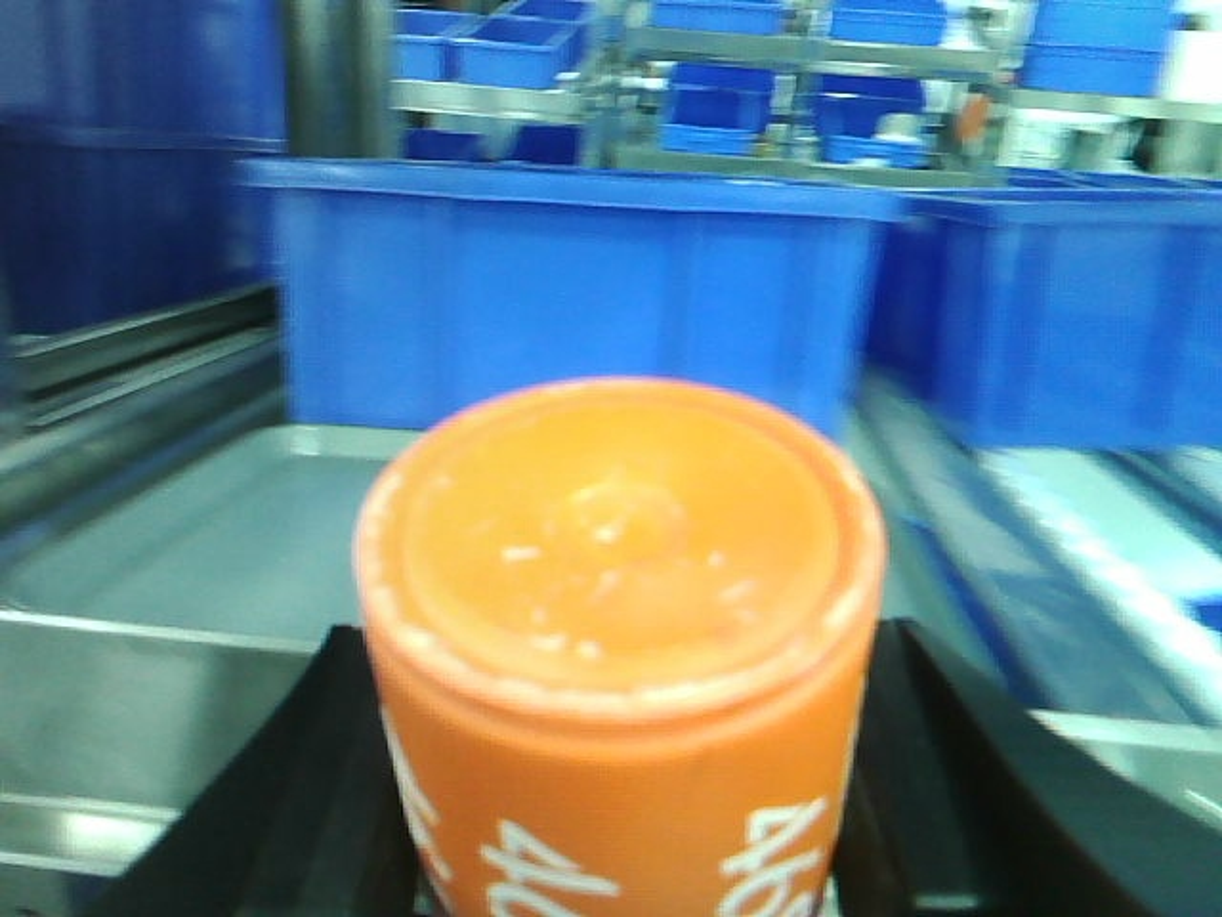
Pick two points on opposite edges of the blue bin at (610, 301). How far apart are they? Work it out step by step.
Real span ≈ 32.3 cm
Edges: (287, 291), (861, 310)
Apparent span = √((861 - 287)² + (310 - 291)²) = 574 px
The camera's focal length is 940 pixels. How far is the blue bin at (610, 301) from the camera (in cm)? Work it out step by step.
Distance from the camera = focal length · real span / apparent span = 940 · 32.3 / 574 = 52.9 cm
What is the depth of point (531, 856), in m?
0.065
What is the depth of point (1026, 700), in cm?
31.5
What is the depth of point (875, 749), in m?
0.090
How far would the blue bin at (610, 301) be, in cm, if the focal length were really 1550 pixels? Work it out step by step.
Distance from the camera = focal length · real span / apparent span = 1550 · 32.3 / 574 = 87.2 cm
